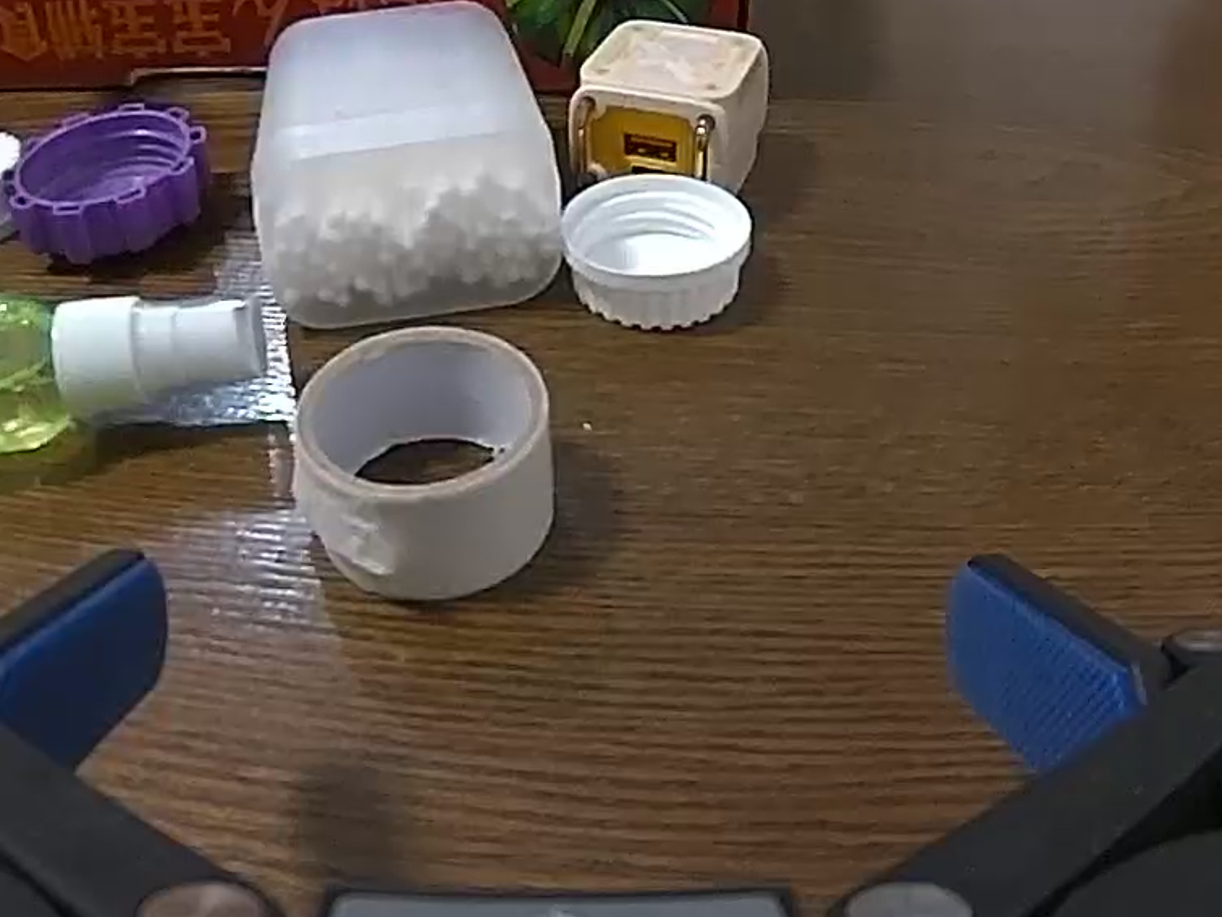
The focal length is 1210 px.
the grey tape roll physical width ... 0.041 m
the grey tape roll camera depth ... 0.189 m
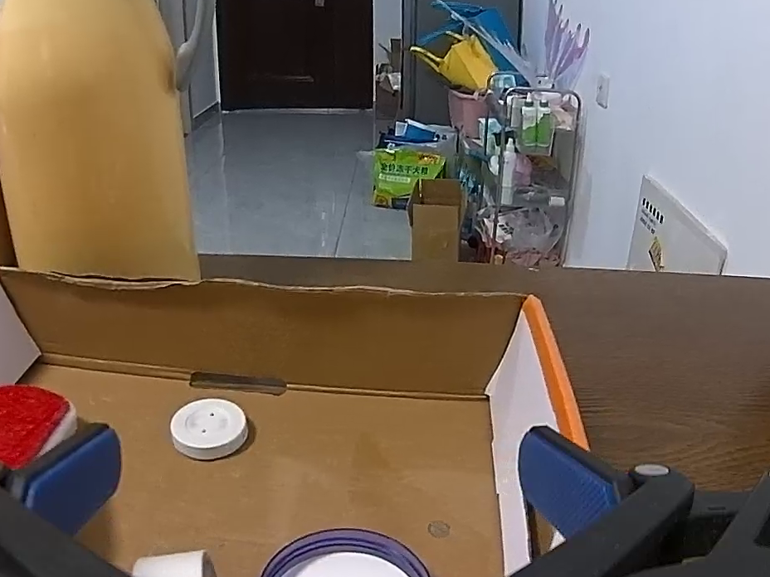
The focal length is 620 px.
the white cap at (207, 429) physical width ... 0.040 m
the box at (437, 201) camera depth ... 2.057 m
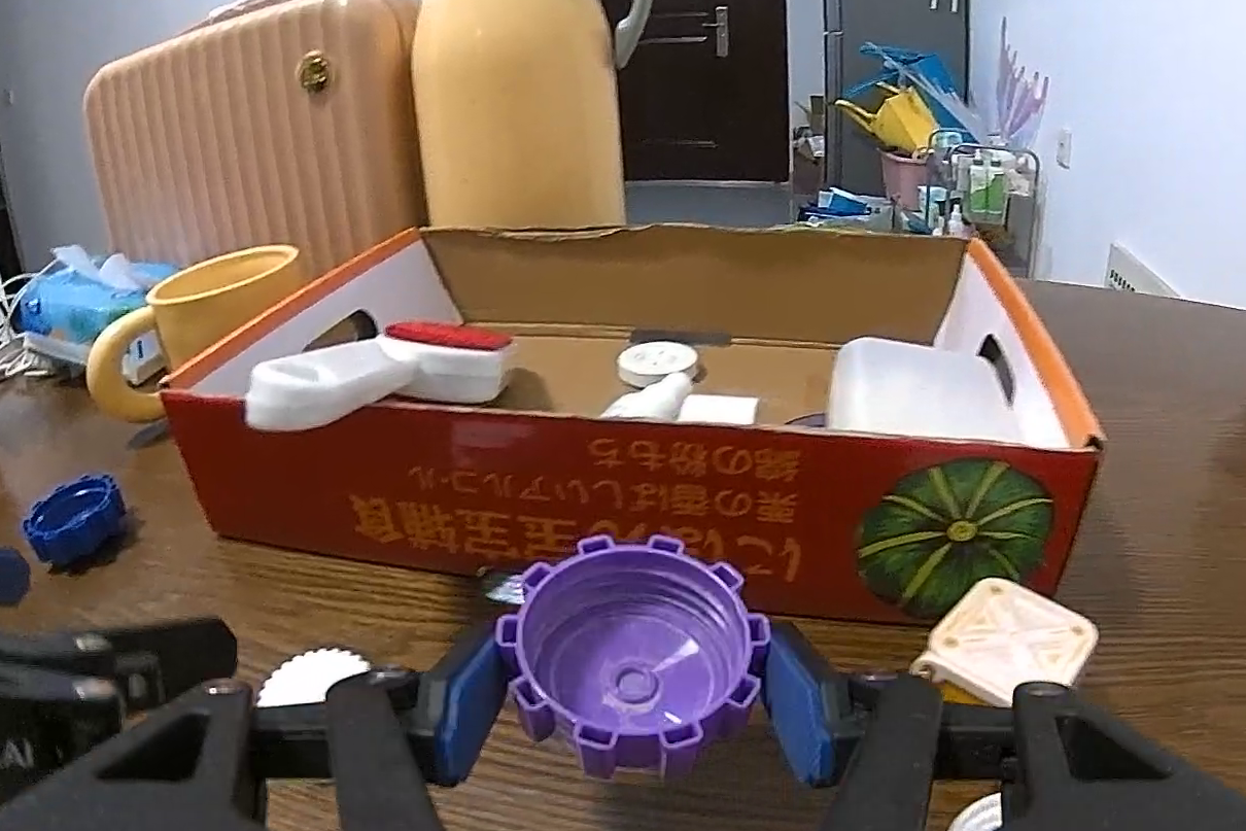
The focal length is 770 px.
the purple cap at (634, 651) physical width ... 0.046 m
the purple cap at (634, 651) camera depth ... 0.146 m
